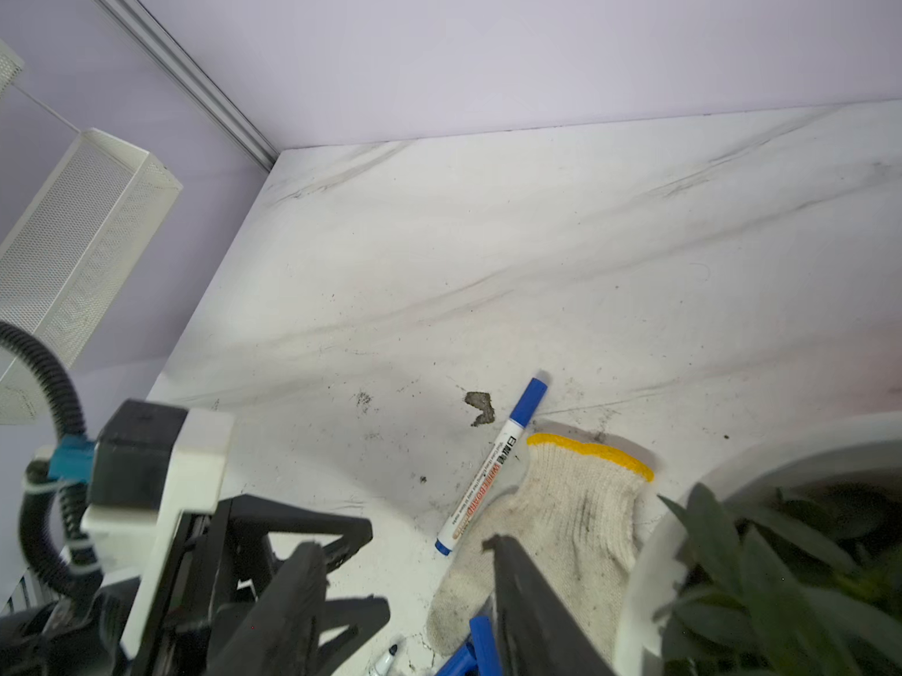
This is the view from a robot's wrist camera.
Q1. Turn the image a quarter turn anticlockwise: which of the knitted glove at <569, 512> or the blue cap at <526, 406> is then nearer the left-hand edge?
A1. the blue cap

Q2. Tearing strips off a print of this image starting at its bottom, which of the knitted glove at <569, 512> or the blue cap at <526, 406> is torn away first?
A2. the knitted glove

